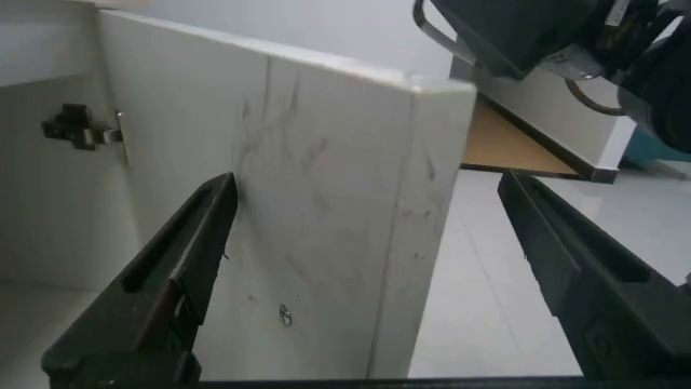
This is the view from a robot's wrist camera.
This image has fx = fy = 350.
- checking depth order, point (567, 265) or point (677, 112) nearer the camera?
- point (567, 265)
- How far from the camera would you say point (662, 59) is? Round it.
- roughly 17 cm
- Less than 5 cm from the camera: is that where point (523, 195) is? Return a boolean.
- false
